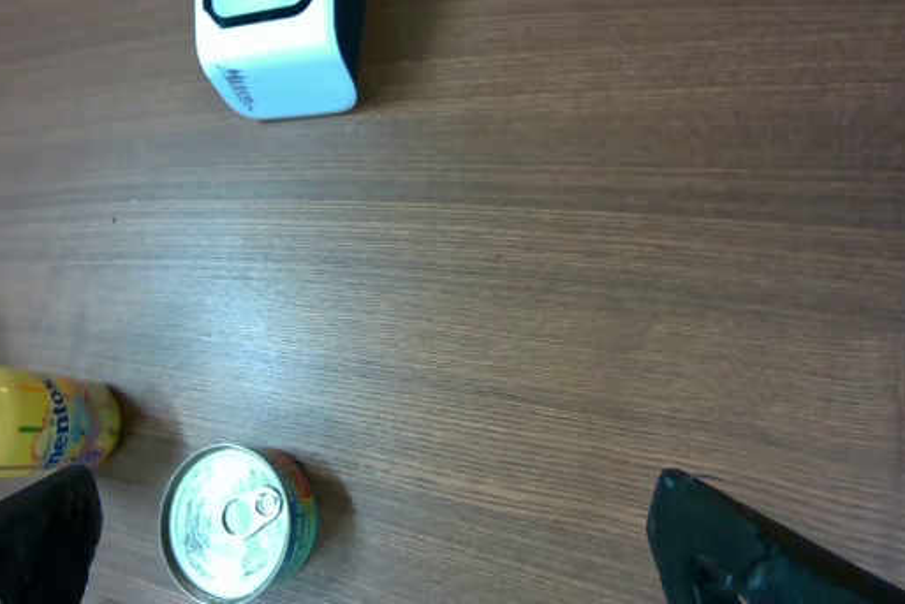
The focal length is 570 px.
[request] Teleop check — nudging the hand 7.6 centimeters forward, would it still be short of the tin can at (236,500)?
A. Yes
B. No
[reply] A. Yes
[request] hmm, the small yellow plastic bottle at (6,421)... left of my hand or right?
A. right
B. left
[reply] B. left
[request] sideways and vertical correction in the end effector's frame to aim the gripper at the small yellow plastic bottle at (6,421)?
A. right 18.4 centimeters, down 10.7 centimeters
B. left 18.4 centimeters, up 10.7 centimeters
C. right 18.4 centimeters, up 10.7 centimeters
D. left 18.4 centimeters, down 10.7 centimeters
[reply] D. left 18.4 centimeters, down 10.7 centimeters
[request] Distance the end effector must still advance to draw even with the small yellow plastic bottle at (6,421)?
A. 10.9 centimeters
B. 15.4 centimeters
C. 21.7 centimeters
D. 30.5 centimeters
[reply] B. 15.4 centimeters
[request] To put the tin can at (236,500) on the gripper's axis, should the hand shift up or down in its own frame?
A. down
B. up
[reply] A. down
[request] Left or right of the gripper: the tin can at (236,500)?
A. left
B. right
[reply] A. left
